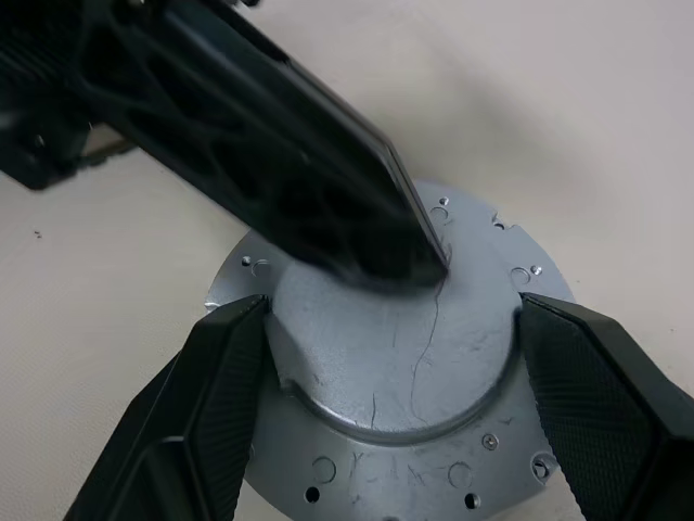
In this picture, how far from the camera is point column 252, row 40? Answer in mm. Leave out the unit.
67
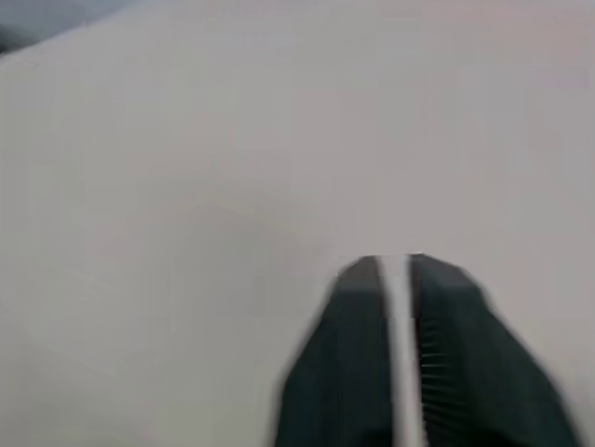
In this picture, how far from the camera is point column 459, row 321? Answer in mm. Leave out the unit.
72
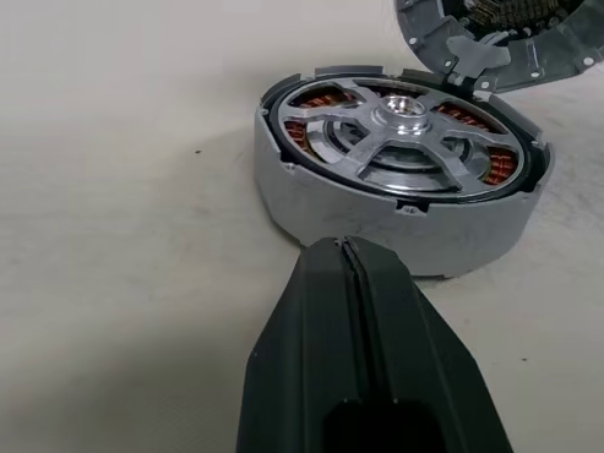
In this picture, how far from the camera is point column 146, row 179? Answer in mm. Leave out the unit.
161
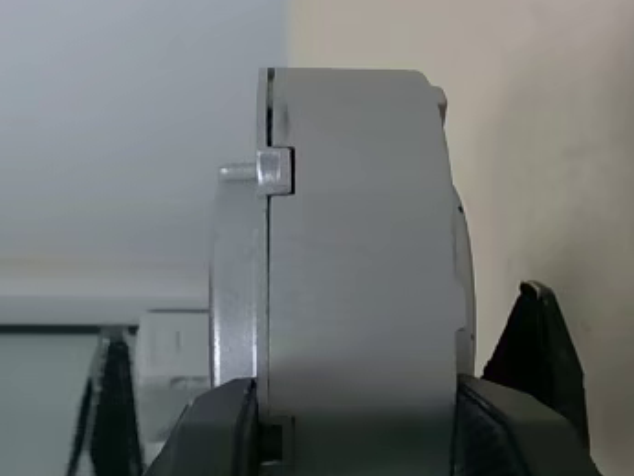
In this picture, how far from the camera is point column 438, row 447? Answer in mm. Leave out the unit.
92
